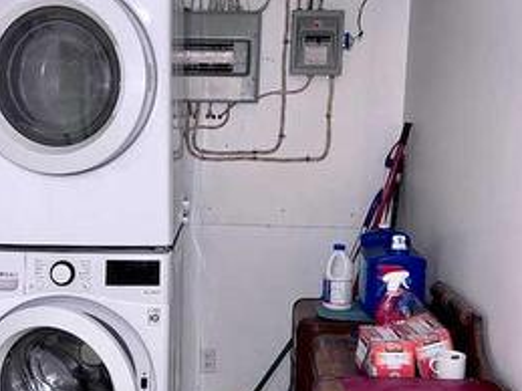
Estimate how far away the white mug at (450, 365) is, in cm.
184.0
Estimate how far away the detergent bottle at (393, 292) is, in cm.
221.5
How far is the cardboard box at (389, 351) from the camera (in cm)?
188.0
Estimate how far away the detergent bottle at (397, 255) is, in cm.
235.4
